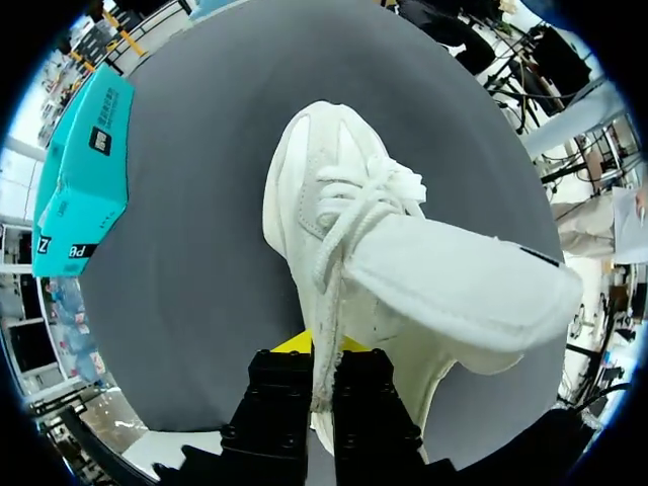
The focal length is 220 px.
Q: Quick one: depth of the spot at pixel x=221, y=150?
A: Approximately 24.0 centimeters
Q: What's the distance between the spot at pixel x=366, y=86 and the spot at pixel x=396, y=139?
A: Approximately 10.0 centimeters
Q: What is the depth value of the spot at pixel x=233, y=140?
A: Approximately 24.0 centimeters
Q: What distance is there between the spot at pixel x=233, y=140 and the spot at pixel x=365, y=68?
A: Approximately 22.9 centimeters
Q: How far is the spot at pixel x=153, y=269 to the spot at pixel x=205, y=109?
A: Approximately 25.5 centimeters
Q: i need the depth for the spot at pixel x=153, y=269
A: Approximately 23.5 centimeters
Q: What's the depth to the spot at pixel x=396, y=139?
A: Approximately 23.3 centimeters
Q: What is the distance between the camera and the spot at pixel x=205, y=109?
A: Approximately 24.6 centimeters
